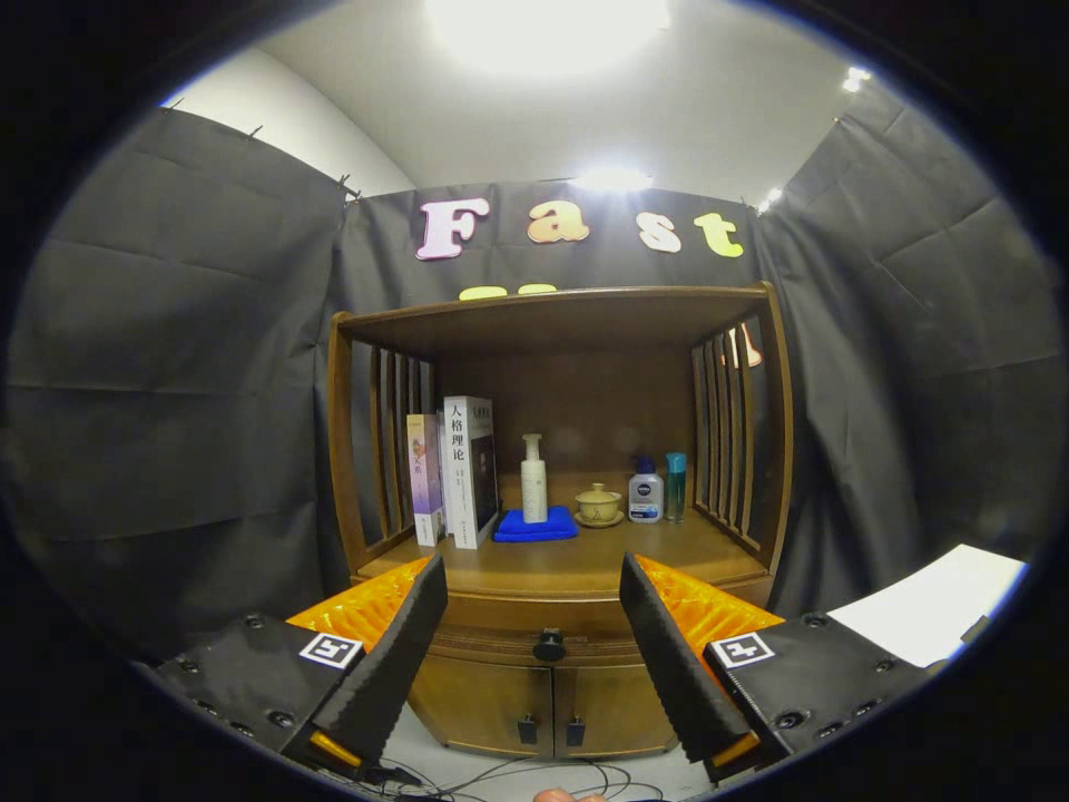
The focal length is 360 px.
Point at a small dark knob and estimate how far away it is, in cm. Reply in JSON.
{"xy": [549, 649], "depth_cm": 31.1}
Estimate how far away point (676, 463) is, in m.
0.591
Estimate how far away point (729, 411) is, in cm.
50.9
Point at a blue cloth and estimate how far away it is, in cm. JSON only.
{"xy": [559, 527], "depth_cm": 56.7}
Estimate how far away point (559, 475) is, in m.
0.725
